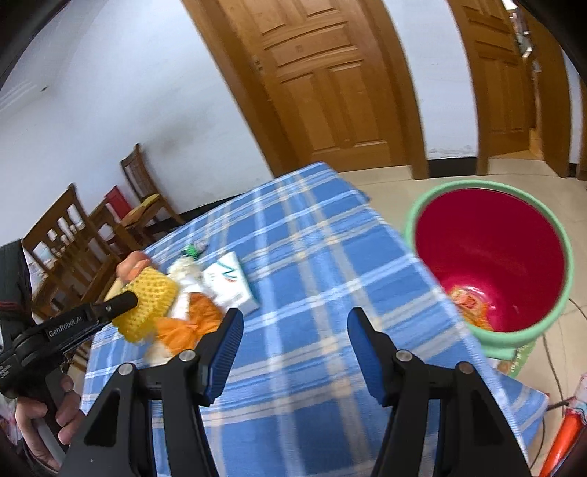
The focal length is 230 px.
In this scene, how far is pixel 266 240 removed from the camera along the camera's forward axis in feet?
0.980

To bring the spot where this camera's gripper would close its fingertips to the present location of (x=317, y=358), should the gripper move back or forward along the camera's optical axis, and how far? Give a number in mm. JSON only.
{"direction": "forward", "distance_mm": 33}

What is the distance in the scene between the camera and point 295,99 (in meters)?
1.196

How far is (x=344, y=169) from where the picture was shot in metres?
1.487

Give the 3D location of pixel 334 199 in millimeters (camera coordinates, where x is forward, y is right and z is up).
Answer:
(310, 57, 79)

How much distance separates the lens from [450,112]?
0.794 m

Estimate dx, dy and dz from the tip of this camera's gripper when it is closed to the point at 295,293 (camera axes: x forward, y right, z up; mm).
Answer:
(88, 0, -1)

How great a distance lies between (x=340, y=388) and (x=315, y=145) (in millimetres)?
1541

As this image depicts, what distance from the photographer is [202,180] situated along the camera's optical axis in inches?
61.58

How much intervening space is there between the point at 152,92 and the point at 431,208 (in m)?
1.778

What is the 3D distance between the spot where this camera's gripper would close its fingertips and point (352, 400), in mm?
75

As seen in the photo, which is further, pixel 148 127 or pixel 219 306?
pixel 148 127

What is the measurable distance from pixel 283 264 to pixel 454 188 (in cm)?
26.7

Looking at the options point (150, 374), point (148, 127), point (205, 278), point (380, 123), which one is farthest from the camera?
point (148, 127)

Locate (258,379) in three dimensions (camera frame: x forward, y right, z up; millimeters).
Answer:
(165, -30, -103)

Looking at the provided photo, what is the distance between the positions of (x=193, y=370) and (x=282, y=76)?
5.082 feet

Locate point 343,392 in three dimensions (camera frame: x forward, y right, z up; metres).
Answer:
(0.135, 0.035, -0.097)

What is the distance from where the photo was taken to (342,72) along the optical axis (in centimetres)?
98.3

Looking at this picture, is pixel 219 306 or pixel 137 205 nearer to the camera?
pixel 219 306

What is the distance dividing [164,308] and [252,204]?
0.249m

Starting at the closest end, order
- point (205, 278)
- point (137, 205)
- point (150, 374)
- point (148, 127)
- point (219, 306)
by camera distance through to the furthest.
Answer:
point (150, 374), point (219, 306), point (205, 278), point (148, 127), point (137, 205)

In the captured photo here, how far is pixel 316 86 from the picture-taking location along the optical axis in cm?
109.9

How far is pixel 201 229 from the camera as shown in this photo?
1.342 ft

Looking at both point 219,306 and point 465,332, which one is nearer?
point 465,332

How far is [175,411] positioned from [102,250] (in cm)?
128.1

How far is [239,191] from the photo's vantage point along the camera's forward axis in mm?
1584

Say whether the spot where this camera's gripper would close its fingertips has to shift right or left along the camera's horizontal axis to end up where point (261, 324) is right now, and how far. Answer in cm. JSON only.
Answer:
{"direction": "left", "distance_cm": 3.2}
